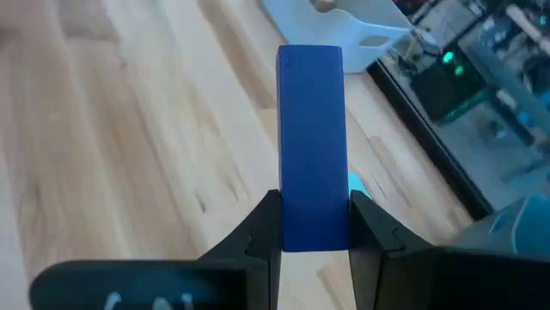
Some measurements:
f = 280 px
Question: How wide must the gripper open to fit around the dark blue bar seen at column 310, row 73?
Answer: Best guess: 24 mm.

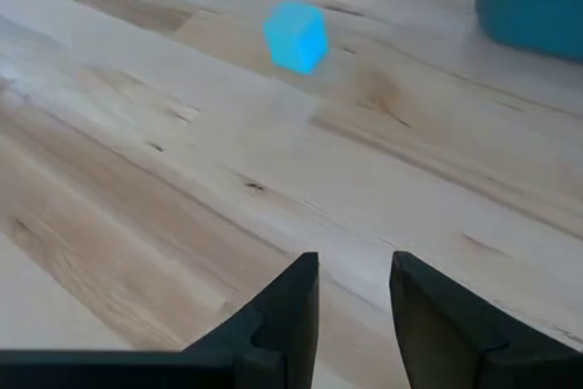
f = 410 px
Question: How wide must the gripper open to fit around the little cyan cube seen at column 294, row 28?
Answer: Best guess: 40 mm.

